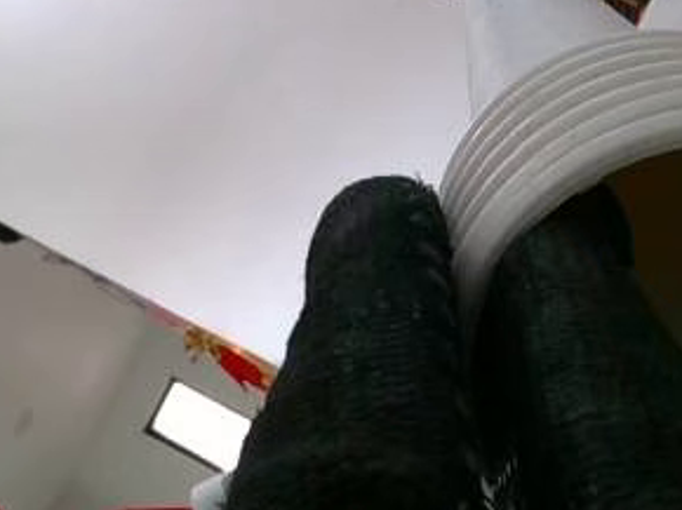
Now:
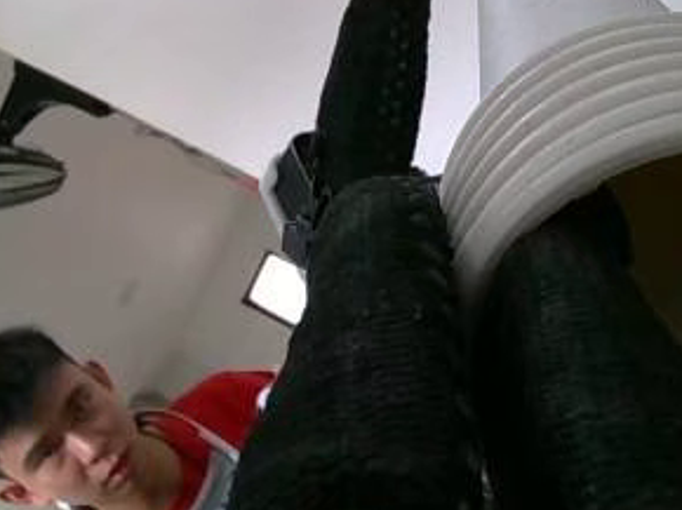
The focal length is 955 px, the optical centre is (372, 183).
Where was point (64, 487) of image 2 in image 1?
out of view
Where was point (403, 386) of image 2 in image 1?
on the gripper
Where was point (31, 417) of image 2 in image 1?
out of view
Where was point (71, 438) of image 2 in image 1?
out of view
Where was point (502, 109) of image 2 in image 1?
on the gripper
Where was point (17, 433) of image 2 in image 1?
out of view
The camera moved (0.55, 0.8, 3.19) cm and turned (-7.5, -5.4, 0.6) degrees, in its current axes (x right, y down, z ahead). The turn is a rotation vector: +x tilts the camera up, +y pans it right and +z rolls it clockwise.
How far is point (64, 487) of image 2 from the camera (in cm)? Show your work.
Same point in image 1: out of view, so can't triangulate
Estimated depth ≈ 105.5 cm
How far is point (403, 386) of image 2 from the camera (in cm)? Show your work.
Same point in image 1: it moves with the camera, so can't triangulate
Estimated depth ≈ 6.2 cm
